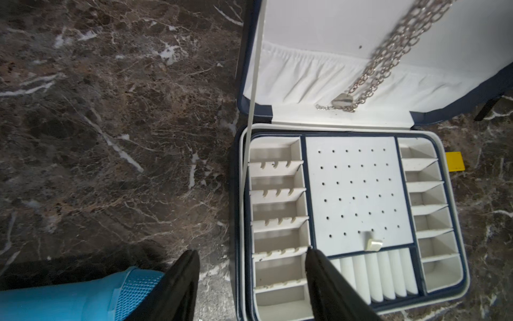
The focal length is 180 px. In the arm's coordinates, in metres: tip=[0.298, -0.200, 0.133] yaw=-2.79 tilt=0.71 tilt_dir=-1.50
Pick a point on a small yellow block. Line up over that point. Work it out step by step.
Small yellow block: at (455, 158)
Going straight down, the gripper lands at: (236, 235)
Offset right in the picture ~ 0.354 m
Offset up in the picture ~ 0.082 m
Picture right, in the arm's axes = (cos(yaw), sin(yaw)) = (cos(-2.79), sin(-2.79)) = (-0.939, -0.344)
Picture up, in the arm's axes = (-sin(yaw), cos(yaw)) = (0.344, -0.939)
Move = offset right * picture right + offset up * picture up = 0.354 * (-0.939, -0.344) + 0.082 * (0.344, -0.939) = (-0.304, -0.199) m
Target = tip + move = (0.298, -0.200) + (-0.304, -0.199) = (-0.006, -0.399) m
Distance to move = sqrt((-0.304)**2 + (-0.199)**2) = 0.363 m
Lined up already (within 0.02 m)? 0.363 >= 0.02, so no
